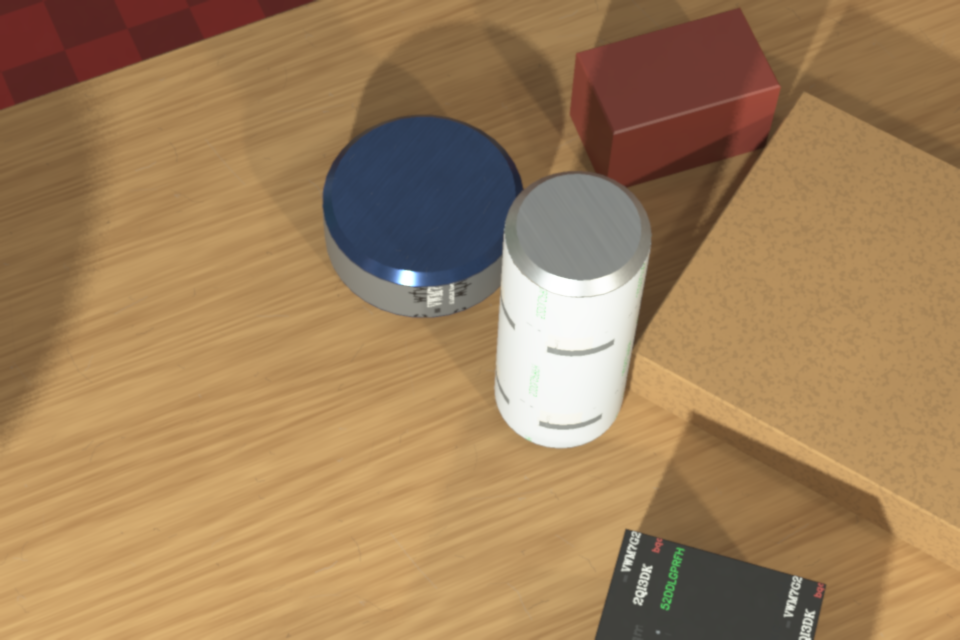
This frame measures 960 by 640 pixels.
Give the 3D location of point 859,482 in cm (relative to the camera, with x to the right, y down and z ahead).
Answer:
(14.9, 6.4, 82.1)

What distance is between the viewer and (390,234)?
862 millimetres

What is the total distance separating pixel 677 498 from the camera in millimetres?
846

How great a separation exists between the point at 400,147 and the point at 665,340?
0.141m

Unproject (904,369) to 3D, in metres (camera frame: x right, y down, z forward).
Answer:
(0.171, 0.020, 0.841)

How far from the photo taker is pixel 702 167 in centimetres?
92.4

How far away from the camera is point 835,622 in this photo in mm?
822

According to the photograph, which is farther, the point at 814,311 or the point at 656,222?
the point at 656,222

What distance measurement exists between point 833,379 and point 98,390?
301 mm

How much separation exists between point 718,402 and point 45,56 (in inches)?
46.02

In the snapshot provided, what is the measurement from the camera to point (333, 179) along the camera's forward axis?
0.875 meters

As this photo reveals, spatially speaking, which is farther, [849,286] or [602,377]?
[849,286]

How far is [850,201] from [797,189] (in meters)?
0.023

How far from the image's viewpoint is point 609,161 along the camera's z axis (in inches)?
35.13

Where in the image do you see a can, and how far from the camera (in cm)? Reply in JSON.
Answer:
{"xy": [419, 214], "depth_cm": 86.7}

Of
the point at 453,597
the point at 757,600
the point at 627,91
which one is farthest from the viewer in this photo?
the point at 627,91

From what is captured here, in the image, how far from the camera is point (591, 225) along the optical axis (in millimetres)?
751

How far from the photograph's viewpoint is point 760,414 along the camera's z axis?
0.829m
